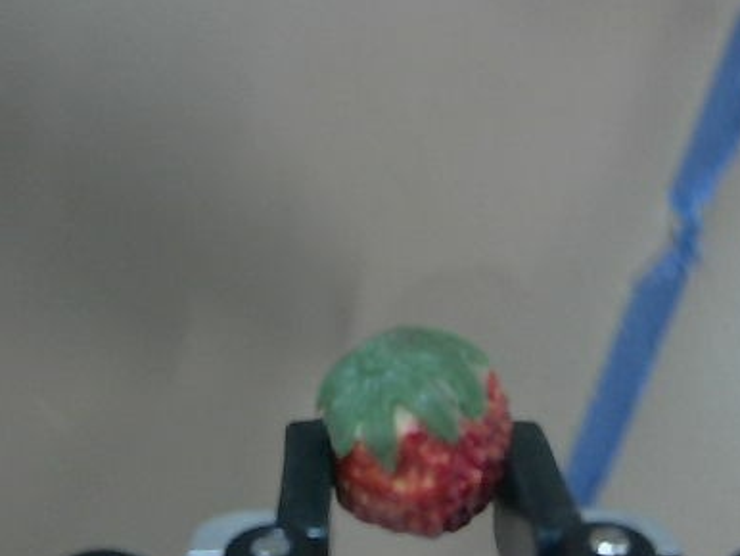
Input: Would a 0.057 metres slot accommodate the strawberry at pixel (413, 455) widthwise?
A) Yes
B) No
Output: A) Yes
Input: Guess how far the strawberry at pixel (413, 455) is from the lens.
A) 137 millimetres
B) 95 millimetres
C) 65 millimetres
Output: A) 137 millimetres
